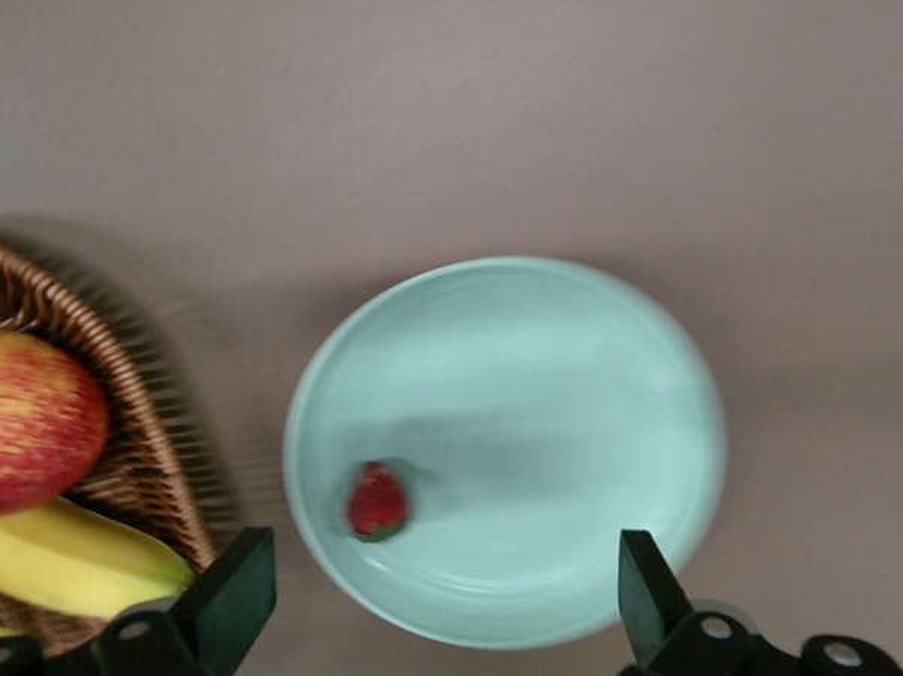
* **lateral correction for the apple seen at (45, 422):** 159 mm to the left
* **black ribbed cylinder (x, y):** No black ribbed cylinder visible
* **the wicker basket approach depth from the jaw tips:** 101 mm
